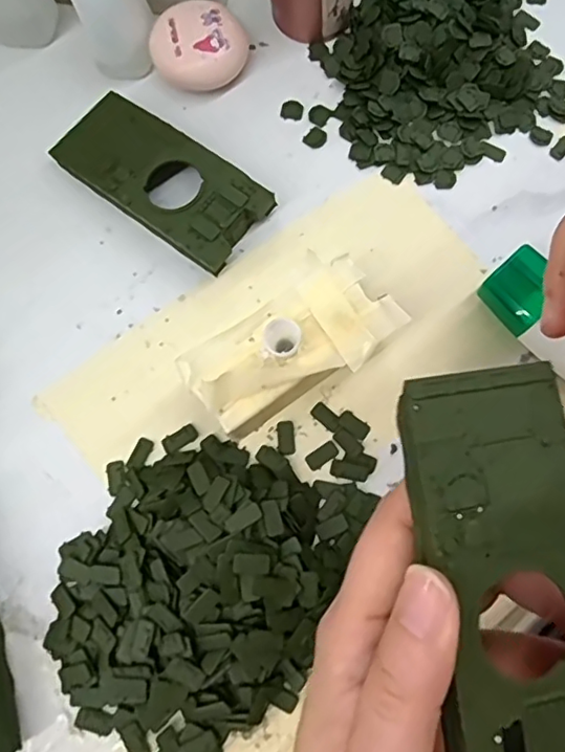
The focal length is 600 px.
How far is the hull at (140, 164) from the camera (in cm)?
28.7
